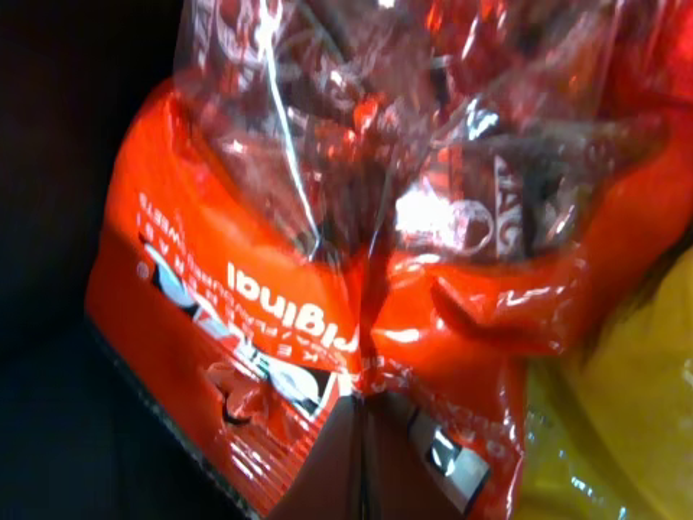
Depth of the yellow packet located at <680, 390> from the viewer, in inches? Round it. Digits only.
3

Depth of the surface at <348, 57> from the viewer, in inches? Round it. Digits only.
3

Depth of the red packet located at <231, 289> from the viewer, in inches? Round it. Digits only.
4

Depth of the surface at <432, 367> from the viewer, in inches? Round it. Digits only.
3

Depth of the surface at <228, 84> from the viewer, in inches? Round it. Digits only.
3

Depth of the surface at <373, 152> from the viewer, in inches? Round it. Digits only.
3

